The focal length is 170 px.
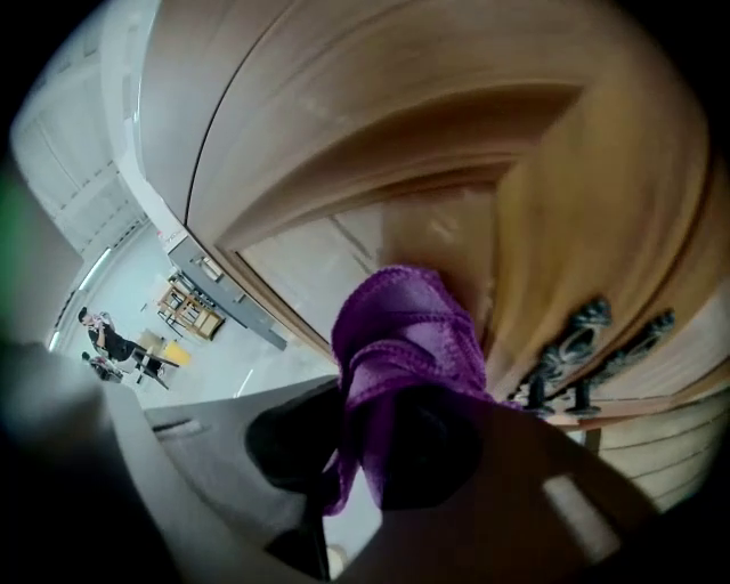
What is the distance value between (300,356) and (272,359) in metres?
0.243

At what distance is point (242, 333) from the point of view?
127.3 cm

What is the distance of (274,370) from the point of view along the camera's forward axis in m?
0.863

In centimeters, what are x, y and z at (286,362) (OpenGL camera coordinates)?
(-44.2, -39.6, -86.2)

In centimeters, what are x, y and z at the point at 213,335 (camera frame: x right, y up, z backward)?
(-172.1, -51.0, -152.9)

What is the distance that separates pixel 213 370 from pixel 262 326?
0.955 m

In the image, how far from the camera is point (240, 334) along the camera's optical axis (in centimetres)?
128.2

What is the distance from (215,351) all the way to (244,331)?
1.620 ft

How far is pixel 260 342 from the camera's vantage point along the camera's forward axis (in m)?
1.076

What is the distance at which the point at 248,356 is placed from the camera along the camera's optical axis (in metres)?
1.046

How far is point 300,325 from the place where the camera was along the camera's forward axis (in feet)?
0.715

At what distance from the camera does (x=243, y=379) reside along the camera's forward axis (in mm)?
918

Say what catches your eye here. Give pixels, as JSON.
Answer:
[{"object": "purple cloth", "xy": [404, 332]}]

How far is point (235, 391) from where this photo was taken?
87.3 centimetres
